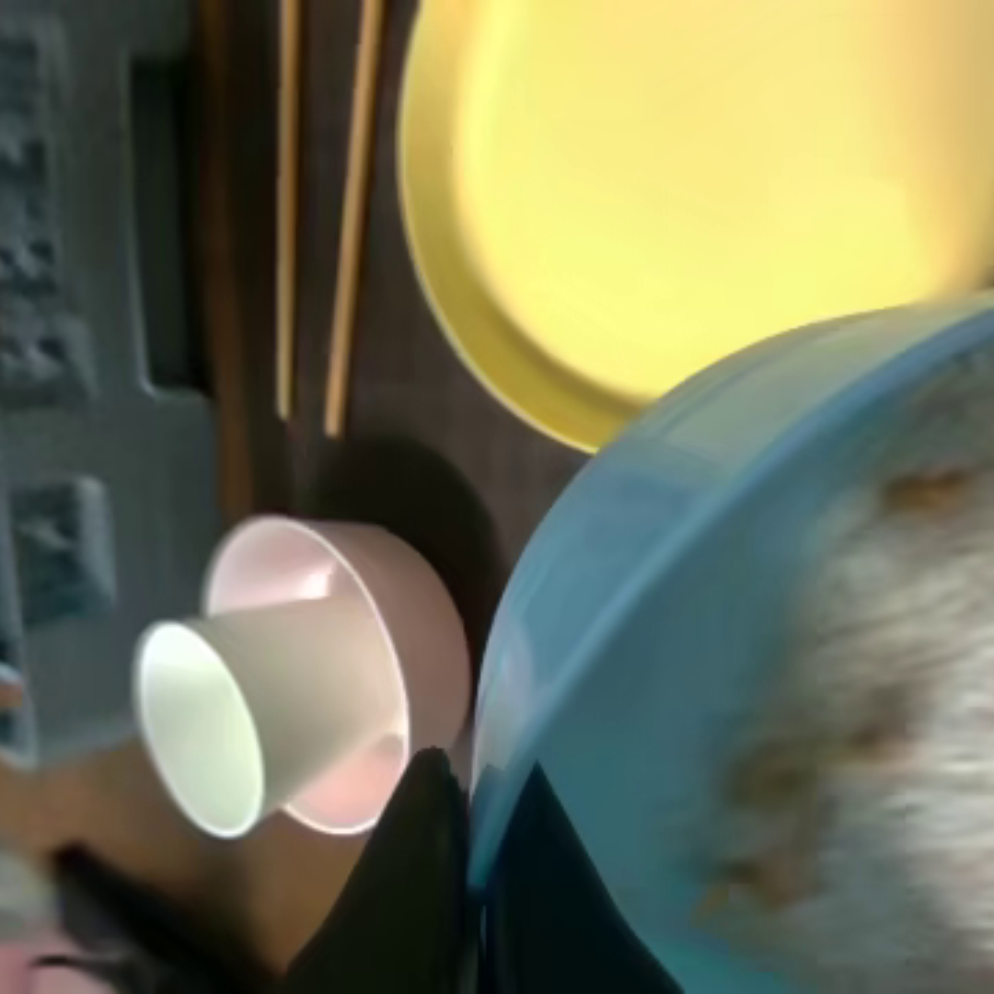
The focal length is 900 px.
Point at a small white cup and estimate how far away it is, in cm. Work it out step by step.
Location: (271, 691)
Opposite edges: (247, 611), (293, 796)
Span in pixels = sqrt((293 - 247)^2 + (796 - 611)^2) = 191 px
Real span: about 6.3 cm
Depth = focal length * real span / span in pixels = 900 * 6.3 / 191 = 29.7 cm
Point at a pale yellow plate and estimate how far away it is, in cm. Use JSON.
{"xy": [705, 169], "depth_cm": 23.9}
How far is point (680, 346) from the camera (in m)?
0.252
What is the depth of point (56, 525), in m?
0.389
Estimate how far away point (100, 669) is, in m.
0.409
